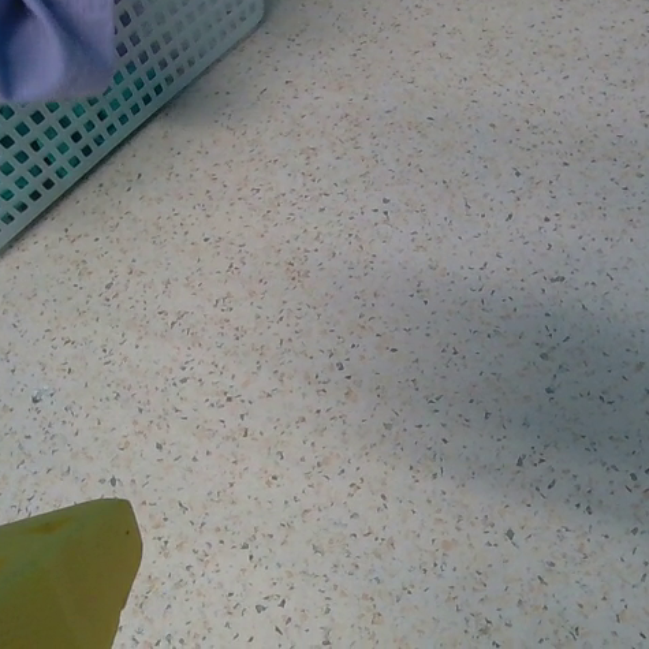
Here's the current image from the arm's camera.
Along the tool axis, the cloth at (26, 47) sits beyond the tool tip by 0.212 m.
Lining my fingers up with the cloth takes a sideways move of 0.175 m to the left.
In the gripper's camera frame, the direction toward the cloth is up.
